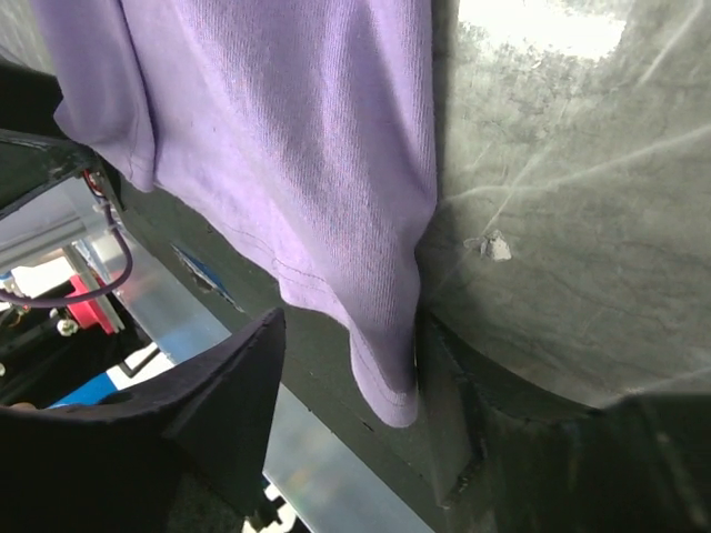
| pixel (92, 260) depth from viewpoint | 945mm. |
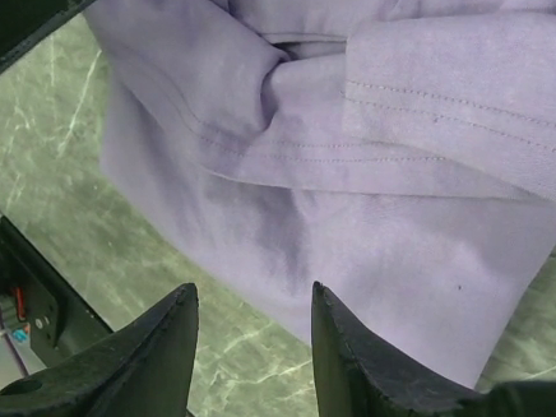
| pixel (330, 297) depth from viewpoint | 130mm. |
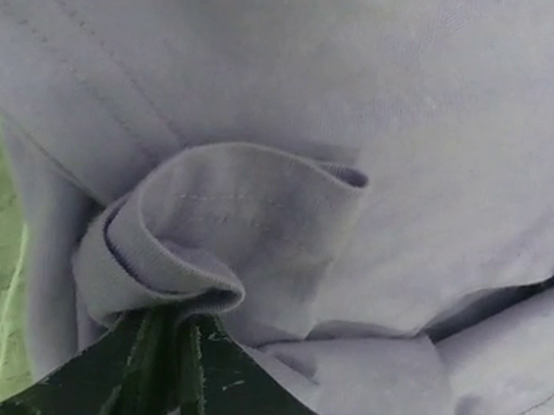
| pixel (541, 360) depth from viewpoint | 190mm. |
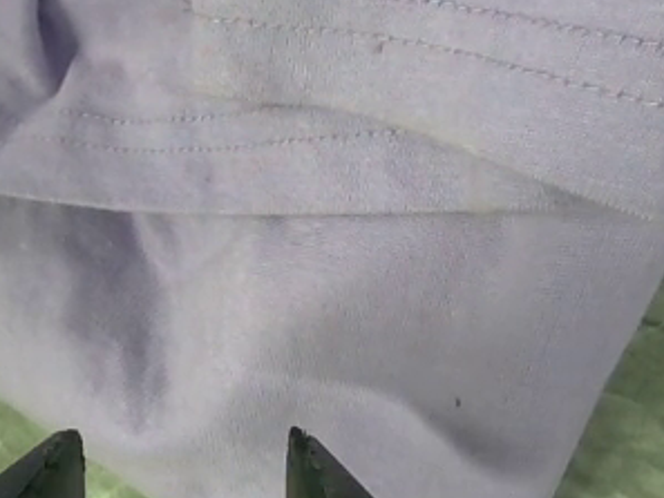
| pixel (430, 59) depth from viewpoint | 137mm. |
